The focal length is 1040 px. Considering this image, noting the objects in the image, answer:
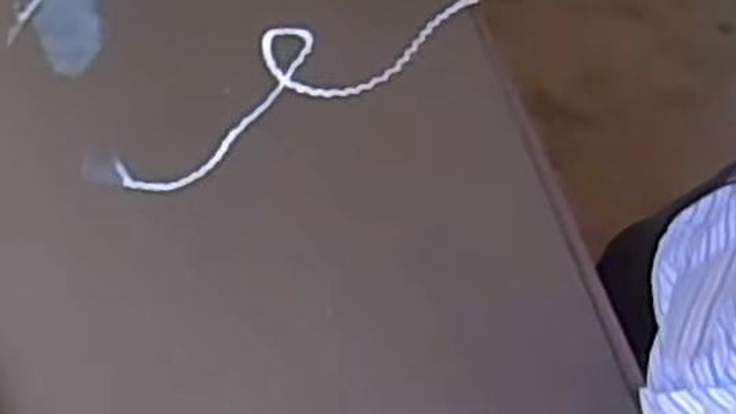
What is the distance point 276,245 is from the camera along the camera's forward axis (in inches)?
24.55

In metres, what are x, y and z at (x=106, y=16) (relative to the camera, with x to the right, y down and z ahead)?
(-0.172, -0.125, 0.681)

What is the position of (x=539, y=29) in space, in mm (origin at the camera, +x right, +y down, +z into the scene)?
(292, -302, 1761)

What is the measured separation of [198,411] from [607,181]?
1075 millimetres

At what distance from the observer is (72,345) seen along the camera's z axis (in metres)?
0.567

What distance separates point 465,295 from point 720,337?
239 millimetres

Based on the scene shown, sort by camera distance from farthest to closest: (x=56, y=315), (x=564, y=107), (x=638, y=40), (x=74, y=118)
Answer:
(x=638, y=40) → (x=564, y=107) → (x=74, y=118) → (x=56, y=315)

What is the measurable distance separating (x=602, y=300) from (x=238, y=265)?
226 millimetres

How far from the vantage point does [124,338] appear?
57.7cm

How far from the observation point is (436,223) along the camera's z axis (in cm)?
65.6

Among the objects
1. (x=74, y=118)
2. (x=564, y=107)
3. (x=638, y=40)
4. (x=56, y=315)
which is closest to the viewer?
(x=56, y=315)

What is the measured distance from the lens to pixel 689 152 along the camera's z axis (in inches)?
62.67

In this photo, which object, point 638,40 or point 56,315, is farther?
point 638,40

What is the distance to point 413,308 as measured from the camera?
0.625m

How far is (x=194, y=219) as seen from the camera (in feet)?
2.030

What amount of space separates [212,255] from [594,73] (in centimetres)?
127.4

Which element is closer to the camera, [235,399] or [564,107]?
[235,399]

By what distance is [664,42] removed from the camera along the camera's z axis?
5.982 feet

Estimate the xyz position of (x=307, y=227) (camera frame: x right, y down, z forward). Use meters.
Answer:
(-0.037, 0.012, 0.634)

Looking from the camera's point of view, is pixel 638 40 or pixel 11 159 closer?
pixel 11 159

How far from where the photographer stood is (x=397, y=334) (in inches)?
24.30

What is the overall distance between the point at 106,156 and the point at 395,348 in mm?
210

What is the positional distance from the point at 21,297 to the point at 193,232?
0.104 m
